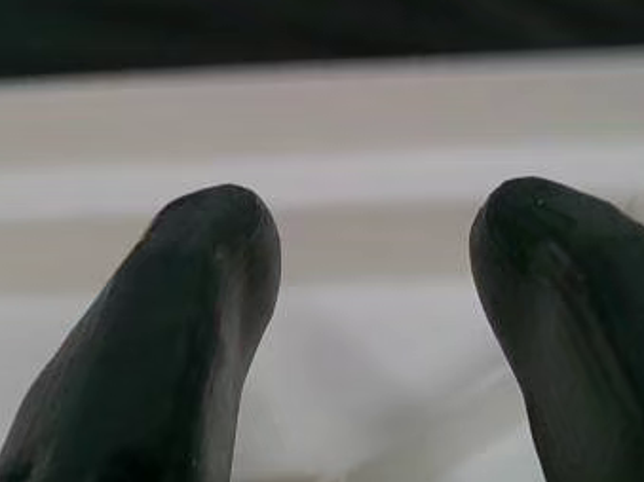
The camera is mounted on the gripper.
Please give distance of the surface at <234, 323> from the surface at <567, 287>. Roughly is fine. 32mm
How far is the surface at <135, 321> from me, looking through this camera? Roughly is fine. 67mm
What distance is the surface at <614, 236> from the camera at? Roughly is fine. 74mm
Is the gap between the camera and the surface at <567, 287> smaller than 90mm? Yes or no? Yes
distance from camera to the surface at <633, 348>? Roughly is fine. 64mm
